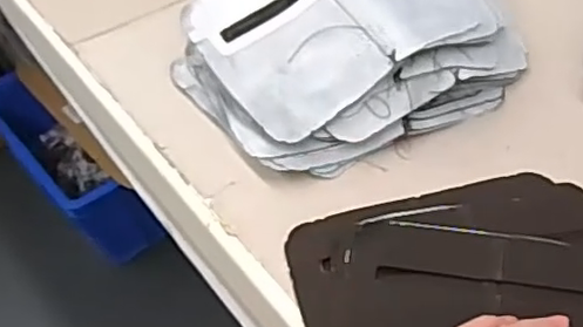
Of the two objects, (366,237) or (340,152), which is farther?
(340,152)

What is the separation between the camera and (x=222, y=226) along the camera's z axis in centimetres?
49.1

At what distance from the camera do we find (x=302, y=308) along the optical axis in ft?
1.439

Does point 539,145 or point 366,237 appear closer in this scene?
point 366,237

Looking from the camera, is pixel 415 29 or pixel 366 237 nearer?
pixel 366 237

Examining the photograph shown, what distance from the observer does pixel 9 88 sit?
4.930 ft

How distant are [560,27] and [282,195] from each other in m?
0.283

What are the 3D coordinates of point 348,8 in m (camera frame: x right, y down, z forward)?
(0.044, -0.112, 0.532)

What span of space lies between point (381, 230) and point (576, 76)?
22.4 cm

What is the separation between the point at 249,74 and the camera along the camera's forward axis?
52.8cm

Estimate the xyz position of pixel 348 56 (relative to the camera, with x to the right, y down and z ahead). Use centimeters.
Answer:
(4.2, -7.6, 51.8)

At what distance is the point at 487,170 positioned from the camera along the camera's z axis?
0.503 metres

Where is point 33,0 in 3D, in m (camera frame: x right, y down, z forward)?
(-0.216, -0.137, 0.674)

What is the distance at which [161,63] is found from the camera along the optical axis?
60.9 centimetres

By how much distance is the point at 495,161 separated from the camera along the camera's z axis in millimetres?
508

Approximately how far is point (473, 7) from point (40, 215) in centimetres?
123.9

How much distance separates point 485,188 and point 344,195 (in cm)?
9.9

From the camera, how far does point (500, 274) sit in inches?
16.94

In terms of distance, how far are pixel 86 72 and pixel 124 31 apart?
0.204 feet

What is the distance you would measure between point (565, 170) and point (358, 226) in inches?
6.47

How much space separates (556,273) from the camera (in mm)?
427
